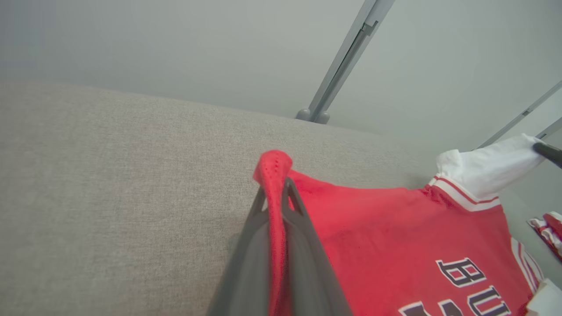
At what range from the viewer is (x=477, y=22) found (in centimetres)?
59.1

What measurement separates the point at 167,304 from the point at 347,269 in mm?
124

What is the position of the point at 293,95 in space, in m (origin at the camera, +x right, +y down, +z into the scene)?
(0.029, -0.194, 0.608)

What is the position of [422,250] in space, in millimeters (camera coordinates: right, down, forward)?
(137, 86, 208)

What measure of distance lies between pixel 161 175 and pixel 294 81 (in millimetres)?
485

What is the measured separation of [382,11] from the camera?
1.598ft

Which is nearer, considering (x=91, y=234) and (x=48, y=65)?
(x=91, y=234)

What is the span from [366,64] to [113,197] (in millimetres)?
660

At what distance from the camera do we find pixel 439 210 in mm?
263

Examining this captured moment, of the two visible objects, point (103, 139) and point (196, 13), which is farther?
point (196, 13)

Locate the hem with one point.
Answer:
(273, 169)

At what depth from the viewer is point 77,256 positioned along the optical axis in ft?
0.371

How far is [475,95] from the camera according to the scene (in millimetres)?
812

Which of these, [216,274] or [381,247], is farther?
[381,247]

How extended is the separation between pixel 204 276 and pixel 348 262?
0.109 meters

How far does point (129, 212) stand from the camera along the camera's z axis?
0.464 ft

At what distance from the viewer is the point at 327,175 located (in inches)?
9.87

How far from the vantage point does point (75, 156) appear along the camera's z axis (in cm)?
15.6
